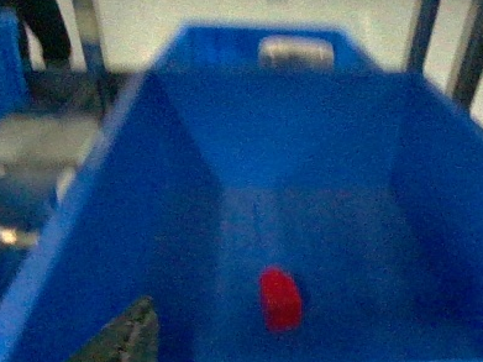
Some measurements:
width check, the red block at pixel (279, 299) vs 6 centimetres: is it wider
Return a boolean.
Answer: False
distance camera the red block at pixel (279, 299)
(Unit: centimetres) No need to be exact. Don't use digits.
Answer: Forty-five centimetres
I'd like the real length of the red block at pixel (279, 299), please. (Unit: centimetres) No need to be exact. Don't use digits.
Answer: Six centimetres
